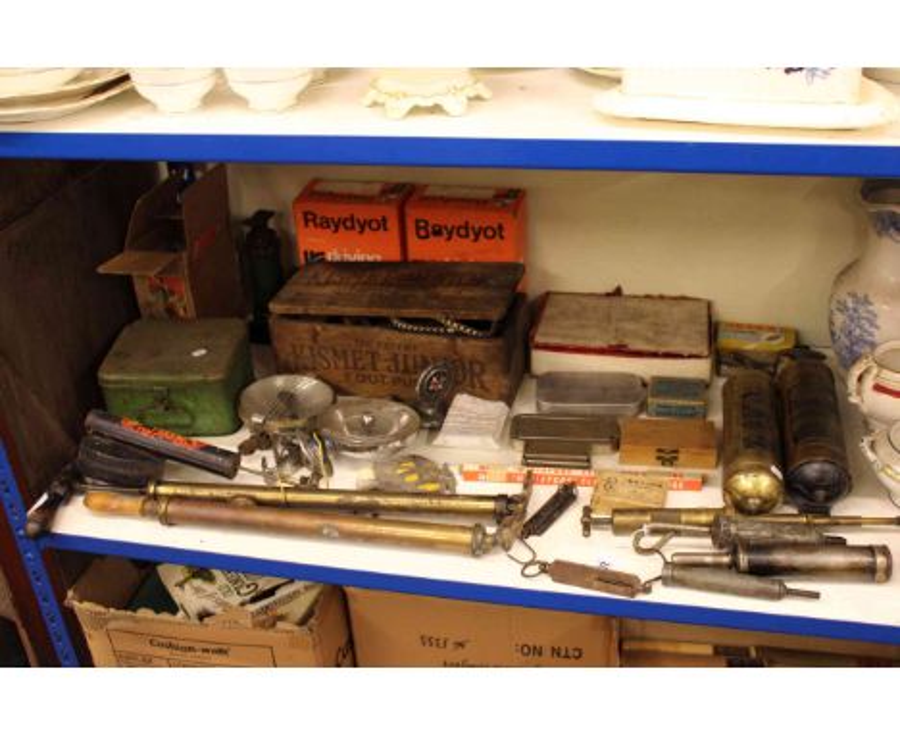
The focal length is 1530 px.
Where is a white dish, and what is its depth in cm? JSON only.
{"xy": [747, 83], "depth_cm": 163.8}
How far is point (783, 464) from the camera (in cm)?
191.2
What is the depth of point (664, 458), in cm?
199.5
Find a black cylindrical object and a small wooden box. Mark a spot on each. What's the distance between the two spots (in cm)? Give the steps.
Black cylindrical object: at (814, 560), depth ~ 178.3 cm
Small wooden box: at (385, 353), depth ~ 210.7 cm
Gap in the image plane ~ 56.8 cm
Depth gap = 210.7 - 178.3 = 32.4 cm
Straight-line distance = sqrt(gap in the image plane**2 + depth gap**2) = sqrt(56.8**2 + 32.4**2) = 65.4 cm
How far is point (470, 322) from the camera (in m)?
2.090
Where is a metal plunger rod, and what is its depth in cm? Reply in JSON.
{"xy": [335, 499], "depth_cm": 193.5}
